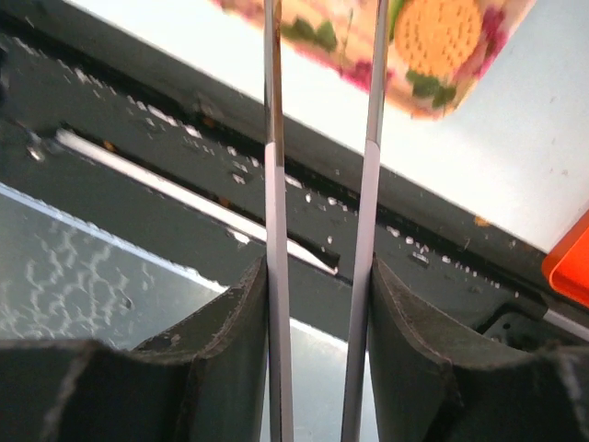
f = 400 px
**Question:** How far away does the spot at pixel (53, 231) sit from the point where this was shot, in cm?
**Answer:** 34.8

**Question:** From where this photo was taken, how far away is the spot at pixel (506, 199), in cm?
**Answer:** 27.0

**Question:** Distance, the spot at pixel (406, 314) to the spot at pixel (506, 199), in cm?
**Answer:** 22.0

